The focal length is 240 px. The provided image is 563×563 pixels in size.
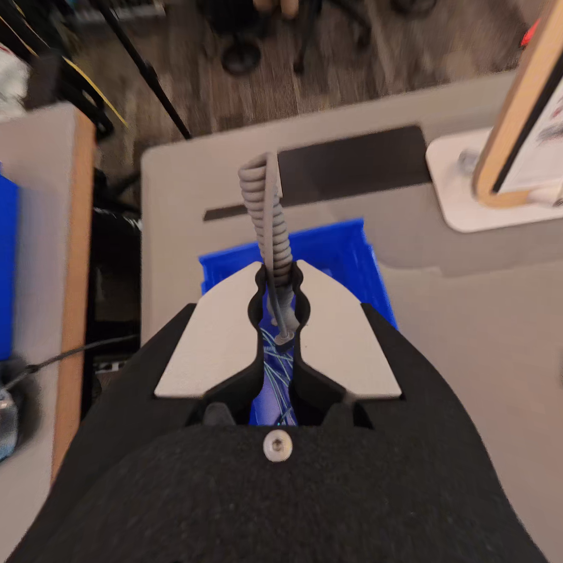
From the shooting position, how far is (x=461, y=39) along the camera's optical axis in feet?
4.213

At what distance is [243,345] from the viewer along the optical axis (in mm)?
76

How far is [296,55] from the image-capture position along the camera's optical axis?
139.6 cm

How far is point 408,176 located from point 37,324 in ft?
1.945

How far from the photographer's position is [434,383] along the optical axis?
65 millimetres

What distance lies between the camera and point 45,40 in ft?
2.511

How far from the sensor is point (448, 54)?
1276 mm

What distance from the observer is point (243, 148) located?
450 millimetres

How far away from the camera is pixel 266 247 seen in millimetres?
118

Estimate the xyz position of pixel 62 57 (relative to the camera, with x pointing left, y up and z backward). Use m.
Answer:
(0.615, 0.630, -0.663)

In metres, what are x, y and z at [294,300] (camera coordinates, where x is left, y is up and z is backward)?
(-0.014, -0.020, -0.248)

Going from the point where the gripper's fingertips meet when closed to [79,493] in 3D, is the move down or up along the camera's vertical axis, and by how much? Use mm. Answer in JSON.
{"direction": "down", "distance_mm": 50}

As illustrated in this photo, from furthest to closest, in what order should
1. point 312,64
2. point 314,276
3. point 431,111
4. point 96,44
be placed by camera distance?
point 96,44 → point 312,64 → point 431,111 → point 314,276

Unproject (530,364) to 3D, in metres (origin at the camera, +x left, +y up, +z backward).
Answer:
(-0.340, -0.114, -0.322)

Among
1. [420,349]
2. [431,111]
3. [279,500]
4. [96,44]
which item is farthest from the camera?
[96,44]

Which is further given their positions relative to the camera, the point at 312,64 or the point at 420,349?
the point at 312,64

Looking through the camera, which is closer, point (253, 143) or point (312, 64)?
point (253, 143)

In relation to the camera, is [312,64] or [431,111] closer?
[431,111]

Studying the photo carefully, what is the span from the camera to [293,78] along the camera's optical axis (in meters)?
1.366

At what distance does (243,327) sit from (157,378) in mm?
29

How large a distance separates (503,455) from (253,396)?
0.419 m

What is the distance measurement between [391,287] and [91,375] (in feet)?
1.609

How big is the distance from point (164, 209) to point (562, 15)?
0.497m

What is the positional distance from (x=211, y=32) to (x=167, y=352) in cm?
223.1

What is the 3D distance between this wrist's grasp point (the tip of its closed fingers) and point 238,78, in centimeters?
177.8

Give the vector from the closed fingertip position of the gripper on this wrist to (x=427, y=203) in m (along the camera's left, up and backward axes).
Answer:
(-0.239, 0.118, -0.242)

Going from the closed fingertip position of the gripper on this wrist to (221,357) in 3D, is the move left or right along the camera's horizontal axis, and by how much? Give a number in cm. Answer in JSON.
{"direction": "left", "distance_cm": 1.7}
